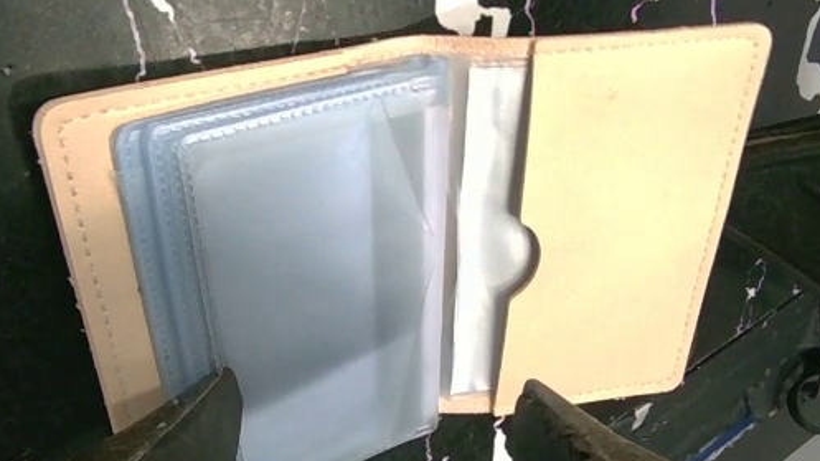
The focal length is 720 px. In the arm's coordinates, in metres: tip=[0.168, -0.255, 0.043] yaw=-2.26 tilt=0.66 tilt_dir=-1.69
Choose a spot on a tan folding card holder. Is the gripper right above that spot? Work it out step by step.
Tan folding card holder: at (634, 99)
Where the gripper would land: (336, 348)
Gap right in the image ≈ 0.067 m
Gap up in the image ≈ 0.050 m
Image right, in the arm's axes = (cos(yaw), sin(yaw)) = (cos(-2.26), sin(-2.26)) = (-0.636, -0.772)
Image up, in the arm's axes = (-sin(yaw), cos(yaw)) = (0.772, -0.636)
Move = gap right × image right + gap up × image up = 0.067 × (-0.636, -0.772) + 0.050 × (0.772, -0.636) = (-0.004, -0.084) m
Target = tip + move = (0.168, -0.255) + (-0.004, -0.084) = (0.164, -0.339) m
Distance to move = √((-0.004)² + (-0.084)²) = 0.084 m
Lined up (within 0.02 m)? 0.084 ≥ 0.02, so no
